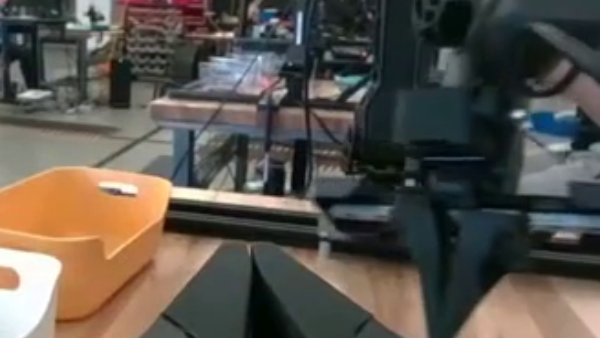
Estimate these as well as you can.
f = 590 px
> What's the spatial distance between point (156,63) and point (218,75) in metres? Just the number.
3.56
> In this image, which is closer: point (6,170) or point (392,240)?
point (392,240)
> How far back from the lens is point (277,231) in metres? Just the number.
0.69
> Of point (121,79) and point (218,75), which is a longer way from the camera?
point (121,79)
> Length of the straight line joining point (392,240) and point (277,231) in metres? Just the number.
0.13
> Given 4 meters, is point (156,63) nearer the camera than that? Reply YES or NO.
NO
